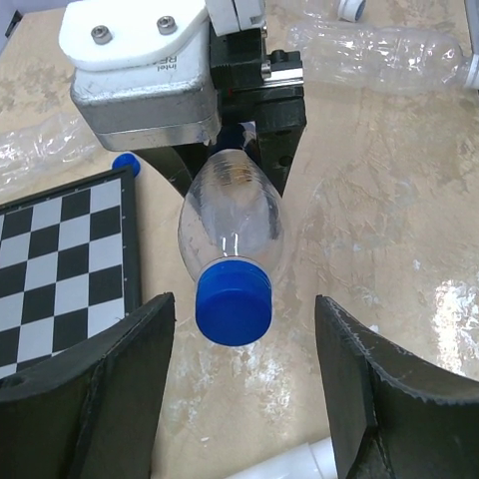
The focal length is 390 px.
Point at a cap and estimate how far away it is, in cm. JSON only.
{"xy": [233, 288], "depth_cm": 12.7}
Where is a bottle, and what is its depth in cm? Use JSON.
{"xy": [399, 60], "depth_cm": 39.5}
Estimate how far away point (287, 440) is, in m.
0.297
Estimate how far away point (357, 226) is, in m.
0.366
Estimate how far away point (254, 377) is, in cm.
32.3
